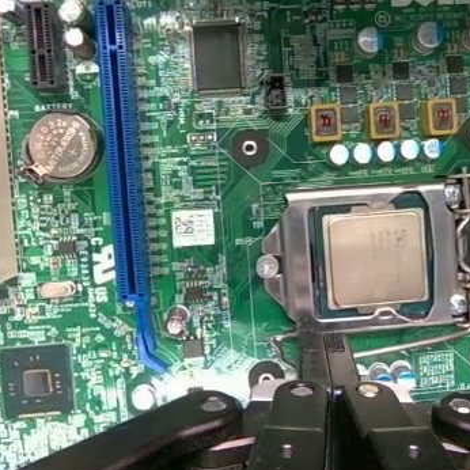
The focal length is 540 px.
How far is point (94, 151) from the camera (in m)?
0.163
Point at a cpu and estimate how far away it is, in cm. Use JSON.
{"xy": [376, 261], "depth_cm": 17.1}
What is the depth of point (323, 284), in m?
0.171
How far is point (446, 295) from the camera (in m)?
0.175
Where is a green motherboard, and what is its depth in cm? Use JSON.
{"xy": [207, 186], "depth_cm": 17.2}
